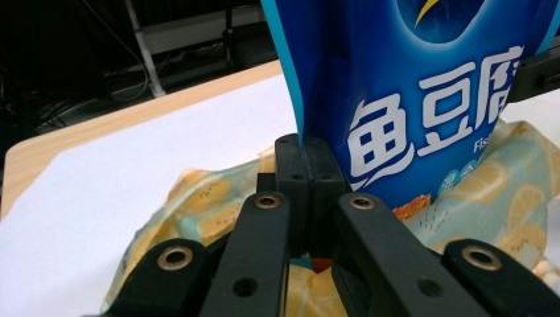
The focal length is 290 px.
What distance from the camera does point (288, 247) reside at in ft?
0.204

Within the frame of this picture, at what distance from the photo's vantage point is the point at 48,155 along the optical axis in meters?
0.396

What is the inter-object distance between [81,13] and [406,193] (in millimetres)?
1896

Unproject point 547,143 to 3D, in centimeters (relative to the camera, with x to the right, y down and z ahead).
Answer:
(16.2, -0.9, 17.2)

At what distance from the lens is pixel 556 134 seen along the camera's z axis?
36.8cm

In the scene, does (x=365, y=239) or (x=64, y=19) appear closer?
(x=365, y=239)

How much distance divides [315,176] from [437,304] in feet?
0.148

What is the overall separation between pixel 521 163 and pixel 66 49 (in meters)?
1.757

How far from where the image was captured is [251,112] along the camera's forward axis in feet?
1.402

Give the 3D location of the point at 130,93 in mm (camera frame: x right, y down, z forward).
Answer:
(-909, -398, 1730)

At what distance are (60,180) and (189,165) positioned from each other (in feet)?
0.501

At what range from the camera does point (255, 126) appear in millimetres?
403

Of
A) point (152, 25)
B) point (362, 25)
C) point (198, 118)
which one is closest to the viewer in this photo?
point (362, 25)

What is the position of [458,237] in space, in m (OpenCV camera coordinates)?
(0.092, 0.040, 0.147)

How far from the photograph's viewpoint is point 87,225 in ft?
0.945

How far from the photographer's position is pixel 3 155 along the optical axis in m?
1.204

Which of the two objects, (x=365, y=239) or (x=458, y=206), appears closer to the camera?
(x=365, y=239)

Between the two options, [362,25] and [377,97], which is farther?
[377,97]

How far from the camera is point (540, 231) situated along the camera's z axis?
0.180 metres

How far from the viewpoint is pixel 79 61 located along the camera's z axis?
1.402 m

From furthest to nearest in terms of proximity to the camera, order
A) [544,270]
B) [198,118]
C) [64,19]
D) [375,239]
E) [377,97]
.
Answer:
[64,19], [198,118], [544,270], [377,97], [375,239]

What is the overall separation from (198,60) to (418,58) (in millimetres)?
2165

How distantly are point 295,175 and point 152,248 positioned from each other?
0.043 m
